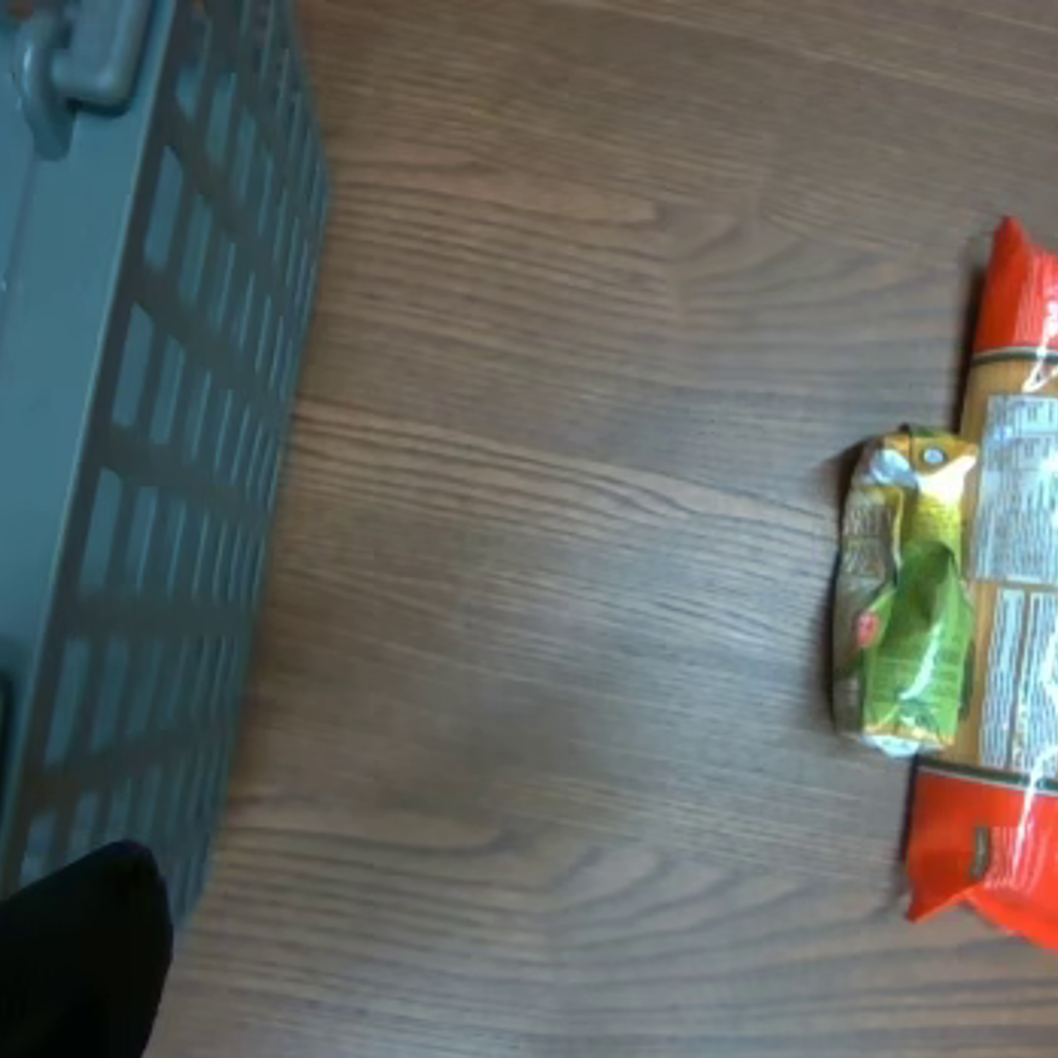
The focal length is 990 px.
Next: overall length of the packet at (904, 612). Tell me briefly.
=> Around 12.8 cm long.
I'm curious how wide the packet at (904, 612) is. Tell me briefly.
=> Around 5.4 cm, I'd say.
